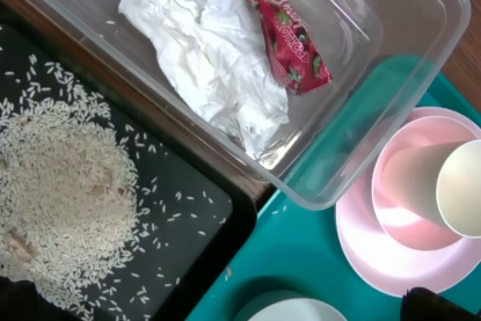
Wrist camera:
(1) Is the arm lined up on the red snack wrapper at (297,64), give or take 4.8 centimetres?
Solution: no
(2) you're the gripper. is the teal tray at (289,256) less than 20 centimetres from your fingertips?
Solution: no
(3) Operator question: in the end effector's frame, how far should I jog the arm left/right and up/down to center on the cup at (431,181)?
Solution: It's 6.2 inches right and 2.4 inches down in the gripper's frame.
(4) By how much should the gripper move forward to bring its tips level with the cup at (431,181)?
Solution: 7.0 inches or so.
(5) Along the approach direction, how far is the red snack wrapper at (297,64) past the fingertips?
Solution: Approximately 8.8 inches.
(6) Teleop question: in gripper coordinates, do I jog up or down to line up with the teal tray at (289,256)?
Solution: Go down.
